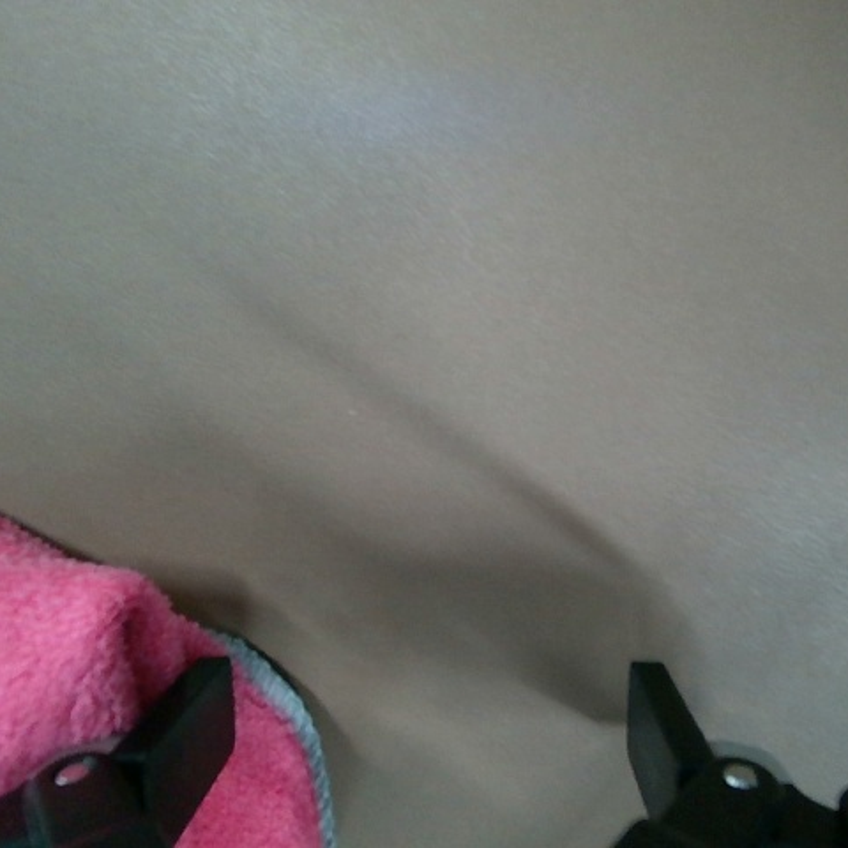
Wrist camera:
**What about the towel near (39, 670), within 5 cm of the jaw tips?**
No

